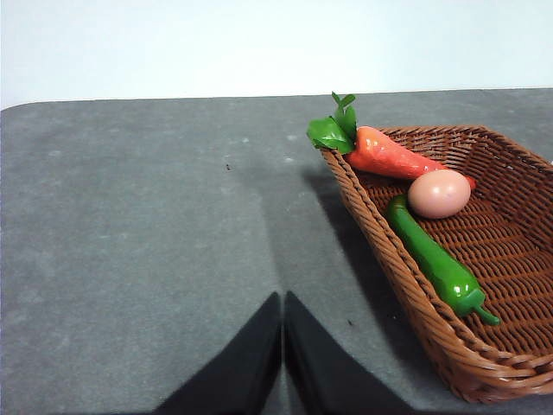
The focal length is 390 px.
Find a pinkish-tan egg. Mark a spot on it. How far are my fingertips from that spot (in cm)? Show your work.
Where the fingertips would meet: pixel (286, 302), depth ≈ 12.3 cm
Pinkish-tan egg: pixel (441, 192), depth ≈ 34.6 cm
Forward = object depth - fingertip depth = 34.6 - 12.3 = 22.3 cm
Right of the fingertips ≈ 13.8 cm
Down from the fingertips ≈ -4.3 cm
Distance = sqrt(forward^2 + right^2 + down^2) = sqrt(22.3^2 + 13.8^2 + (-4.3)^2) = 26.6 cm
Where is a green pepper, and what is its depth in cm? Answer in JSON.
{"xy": [455, 284], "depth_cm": 25.3}
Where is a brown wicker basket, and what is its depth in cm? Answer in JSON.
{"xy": [499, 235], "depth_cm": 35.0}
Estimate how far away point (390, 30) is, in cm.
69.8
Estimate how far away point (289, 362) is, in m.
0.111
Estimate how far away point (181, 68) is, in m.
0.678
